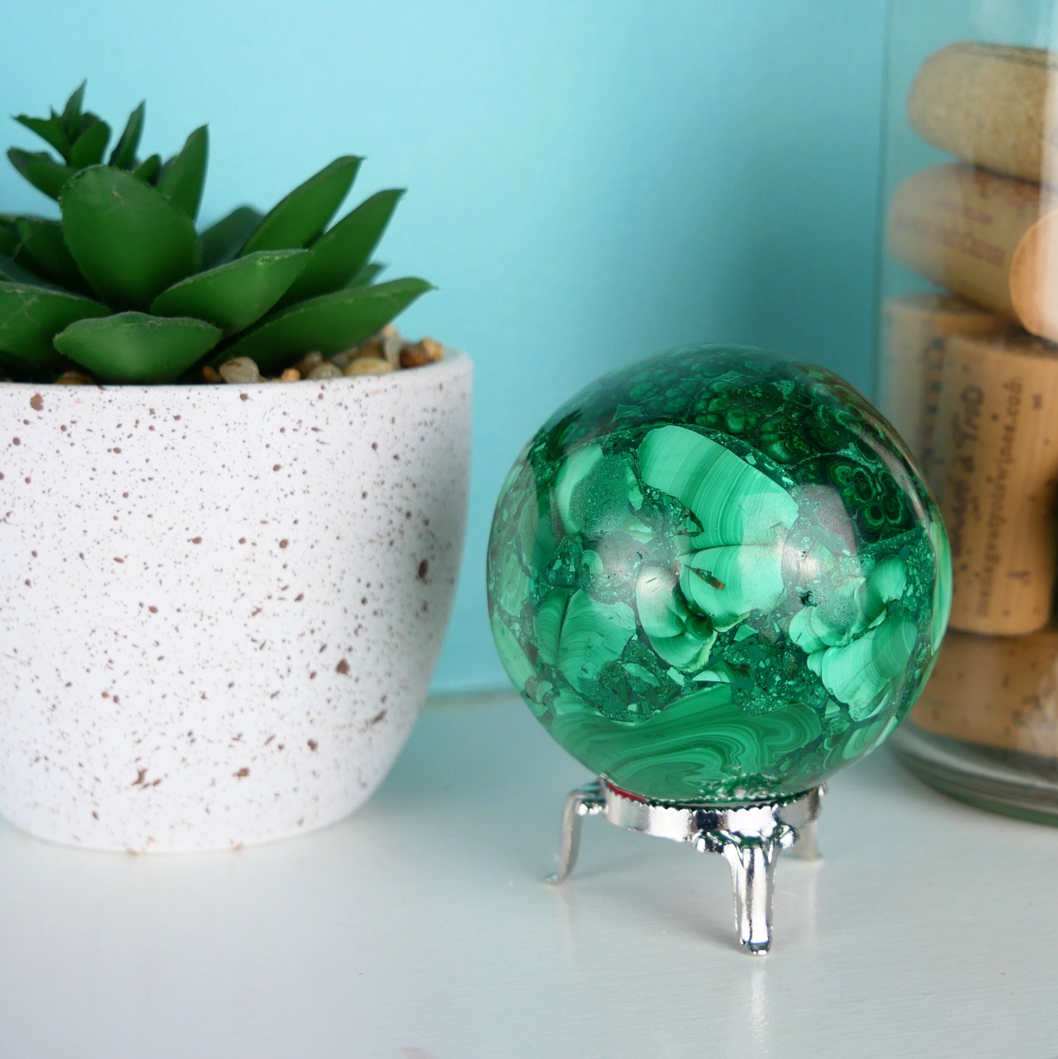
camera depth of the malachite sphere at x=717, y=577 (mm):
225
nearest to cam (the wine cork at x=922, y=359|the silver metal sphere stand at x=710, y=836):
silver metal sphere stand
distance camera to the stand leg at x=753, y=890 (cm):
24
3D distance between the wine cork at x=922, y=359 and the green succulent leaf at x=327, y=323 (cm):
9
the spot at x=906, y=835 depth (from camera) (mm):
280
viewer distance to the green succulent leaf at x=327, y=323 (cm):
26
